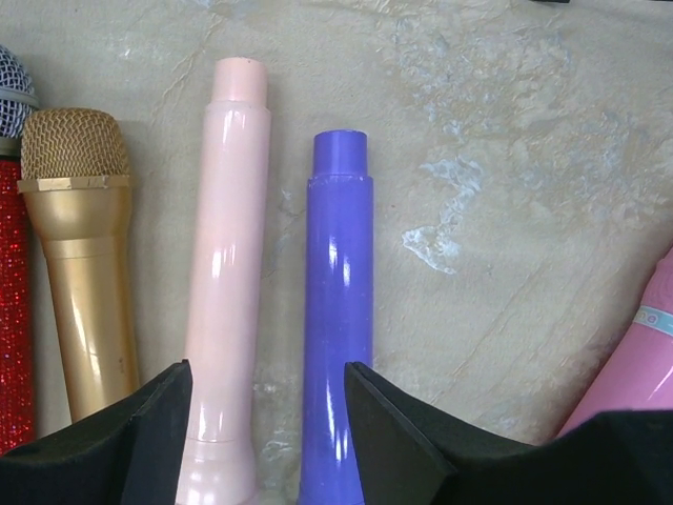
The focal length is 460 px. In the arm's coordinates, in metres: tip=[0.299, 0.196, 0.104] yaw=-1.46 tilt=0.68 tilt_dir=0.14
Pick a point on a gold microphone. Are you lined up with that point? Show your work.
Gold microphone: pixel (76, 170)
Spot straight below the gripper: (272, 317)
Offset right in the picture ~ -0.080 m
Offset up in the picture ~ 0.069 m
Picture right, in the arm's axes = (cos(yaw), sin(yaw)) = (cos(-1.46), sin(-1.46)) = (0.111, -0.994)
Picture up, in the arm's axes = (-sin(yaw), cos(yaw)) = (0.994, 0.111)
Move = offset right * picture right + offset up * picture up = -0.080 * (0.111, -0.994) + 0.069 * (0.994, 0.111) = (0.060, 0.087) m
New position = tip + move = (0.299, 0.196) + (0.060, 0.087) = (0.359, 0.283) m
Length of the move = sqrt(0.060**2 + 0.087**2) = 0.106 m
Lined up (within 0.02 m)? 0.106 >= 0.02, so no
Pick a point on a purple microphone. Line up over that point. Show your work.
Purple microphone: pixel (340, 184)
Spot straight below the gripper: (272, 317)
Offset right in the picture ~ 0.030 m
Offset up in the picture ~ 0.065 m
Picture right, in the arm's axes = (cos(yaw), sin(yaw)) = (cos(-1.46), sin(-1.46)) = (0.111, -0.994)
Picture up, in the arm's axes = (-sin(yaw), cos(yaw)) = (0.994, 0.111)
Move = offset right * picture right + offset up * picture up = 0.030 * (0.111, -0.994) + 0.065 * (0.994, 0.111) = (0.068, -0.023) m
New position = tip + move = (0.299, 0.196) + (0.068, -0.023) = (0.367, 0.173) m
Length of the move = sqrt(0.068**2 + (-0.023)**2) = 0.072 m
Lined up before moving (within 0.02 m)? 0.072 >= 0.02, so no
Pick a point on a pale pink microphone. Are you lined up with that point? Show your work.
Pale pink microphone: pixel (216, 483)
Spot straight below the gripper: (272, 317)
Offset right in the picture ~ -0.025 m
Offset up in the picture ~ -0.068 m
Picture right, in the arm's axes = (cos(yaw), sin(yaw)) = (cos(-1.46), sin(-1.46)) = (0.111, -0.994)
Picture up, in the arm's axes = (-sin(yaw), cos(yaw)) = (0.994, 0.111)
Move = offset right * picture right + offset up * picture up = -0.025 * (0.111, -0.994) + (-0.068) * (0.994, 0.111) = (-0.070, 0.017) m
New position = tip + move = (0.299, 0.196) + (-0.070, 0.017) = (0.229, 0.213) m
Length of the move = sqrt((-0.070)**2 + 0.017**2) = 0.072 m
Lined up (within 0.02 m)? 0.072 >= 0.02, so no
